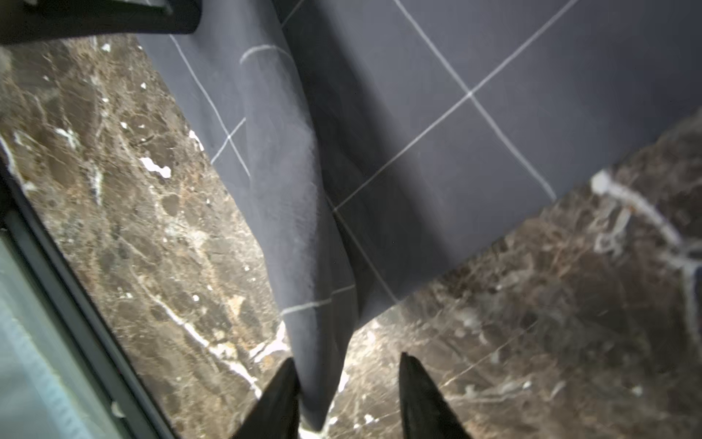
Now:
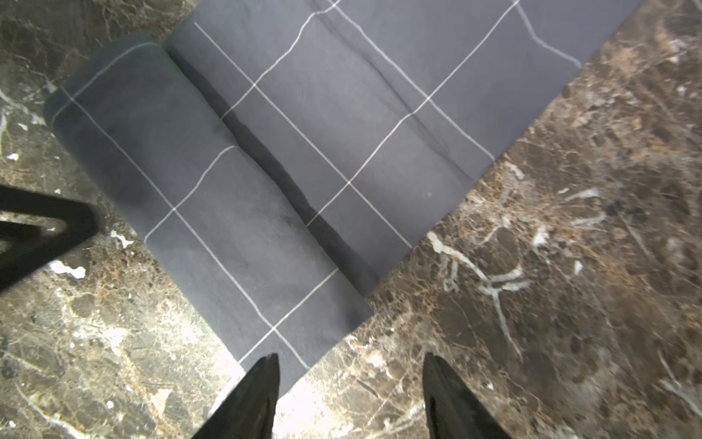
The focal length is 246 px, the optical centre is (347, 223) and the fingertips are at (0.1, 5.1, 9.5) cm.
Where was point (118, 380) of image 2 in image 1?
[201, 279]
